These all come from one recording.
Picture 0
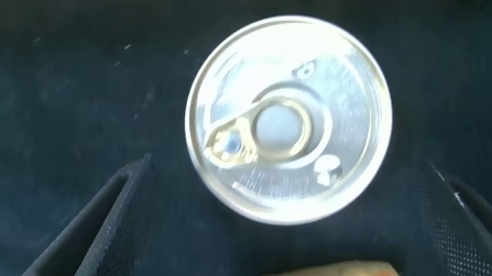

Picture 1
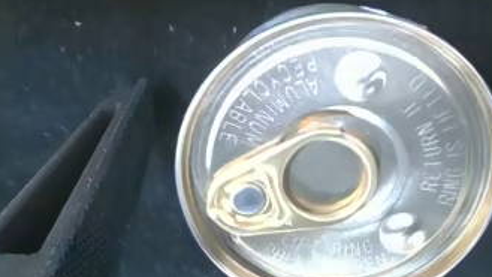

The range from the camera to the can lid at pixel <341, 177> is 4.0 in.
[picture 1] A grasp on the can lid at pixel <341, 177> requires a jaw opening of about 2.6 in.
